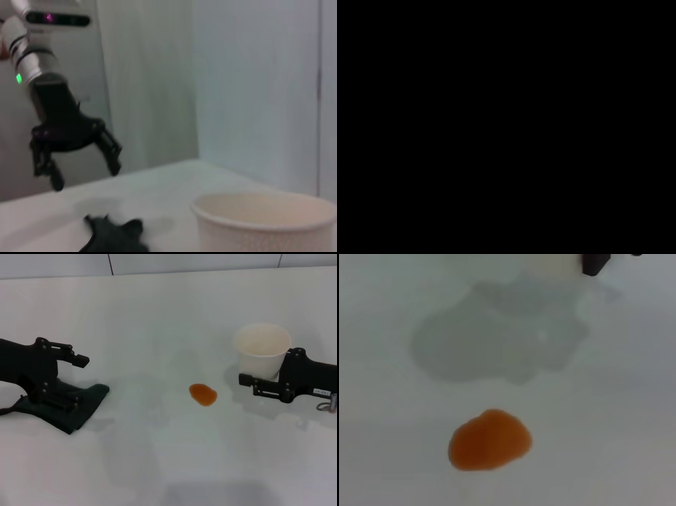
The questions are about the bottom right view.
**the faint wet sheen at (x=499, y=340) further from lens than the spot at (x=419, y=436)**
Yes.

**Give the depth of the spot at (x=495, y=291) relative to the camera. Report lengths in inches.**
It's roughly 20.2 in from the lens.

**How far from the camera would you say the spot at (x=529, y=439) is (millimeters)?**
Looks like 414 mm.

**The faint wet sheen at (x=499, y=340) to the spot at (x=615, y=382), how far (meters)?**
About 0.085 m apart.

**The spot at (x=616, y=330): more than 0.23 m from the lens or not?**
Yes.

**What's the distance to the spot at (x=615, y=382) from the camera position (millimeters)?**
Around 457 mm.

